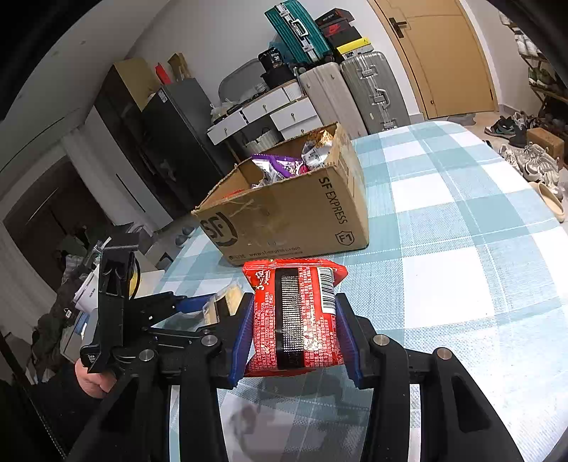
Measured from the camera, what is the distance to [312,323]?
10.2 centimetres

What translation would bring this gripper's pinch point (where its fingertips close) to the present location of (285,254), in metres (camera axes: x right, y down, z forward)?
(-0.012, -0.025, 0.136)

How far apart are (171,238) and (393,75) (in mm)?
3021

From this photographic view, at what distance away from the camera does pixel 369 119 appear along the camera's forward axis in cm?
149.6

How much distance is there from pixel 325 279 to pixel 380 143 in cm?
43.1

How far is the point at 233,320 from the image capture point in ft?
0.298

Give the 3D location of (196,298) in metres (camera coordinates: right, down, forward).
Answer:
(-0.124, 0.067, 0.252)

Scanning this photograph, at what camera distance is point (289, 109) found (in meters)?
1.608

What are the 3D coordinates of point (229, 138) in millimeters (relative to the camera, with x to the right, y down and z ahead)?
(-684, -1140, 2039)

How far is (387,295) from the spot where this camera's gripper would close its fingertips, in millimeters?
97

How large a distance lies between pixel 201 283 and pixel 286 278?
28.3 centimetres

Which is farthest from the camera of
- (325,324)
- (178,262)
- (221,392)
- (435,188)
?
(178,262)

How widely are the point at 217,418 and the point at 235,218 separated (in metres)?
0.218

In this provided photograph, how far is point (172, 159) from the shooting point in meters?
2.135

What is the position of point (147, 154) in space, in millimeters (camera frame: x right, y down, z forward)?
(-1884, -1180, 2149)

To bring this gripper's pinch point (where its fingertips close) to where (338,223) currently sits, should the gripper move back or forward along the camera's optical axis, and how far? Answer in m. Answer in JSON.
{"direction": "forward", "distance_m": 0.082}

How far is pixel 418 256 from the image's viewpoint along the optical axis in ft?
0.623

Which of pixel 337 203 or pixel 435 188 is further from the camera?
pixel 435 188

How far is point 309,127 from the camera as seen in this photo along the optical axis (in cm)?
169.7

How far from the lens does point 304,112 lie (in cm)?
160.2

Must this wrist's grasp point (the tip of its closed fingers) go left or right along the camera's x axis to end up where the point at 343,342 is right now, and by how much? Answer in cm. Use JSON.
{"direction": "right", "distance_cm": 2.1}

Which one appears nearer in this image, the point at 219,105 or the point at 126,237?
the point at 126,237

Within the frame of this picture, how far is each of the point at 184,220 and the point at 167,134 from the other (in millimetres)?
1276

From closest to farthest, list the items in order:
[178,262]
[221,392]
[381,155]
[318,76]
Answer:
[221,392]
[381,155]
[178,262]
[318,76]

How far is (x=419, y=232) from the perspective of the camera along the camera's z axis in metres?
0.210

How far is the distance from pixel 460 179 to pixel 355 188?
17.3 cm

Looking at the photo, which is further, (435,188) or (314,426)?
(435,188)
